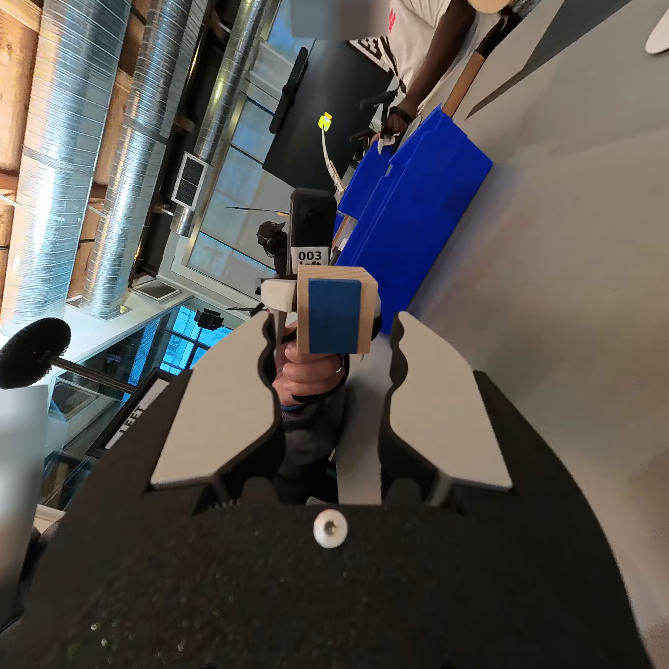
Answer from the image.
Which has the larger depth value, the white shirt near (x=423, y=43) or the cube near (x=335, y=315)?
Farther: the white shirt
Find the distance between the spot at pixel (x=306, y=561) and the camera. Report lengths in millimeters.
The camera is 45 millimeters from the spot at pixel (x=306, y=561).
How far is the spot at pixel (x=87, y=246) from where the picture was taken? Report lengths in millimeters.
Around 3562 millimeters.
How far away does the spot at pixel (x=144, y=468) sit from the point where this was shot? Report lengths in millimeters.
Close to 62 millimeters.
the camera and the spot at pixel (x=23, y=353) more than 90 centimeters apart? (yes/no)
yes
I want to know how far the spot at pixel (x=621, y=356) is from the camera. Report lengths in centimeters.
14.3 centimeters or so.
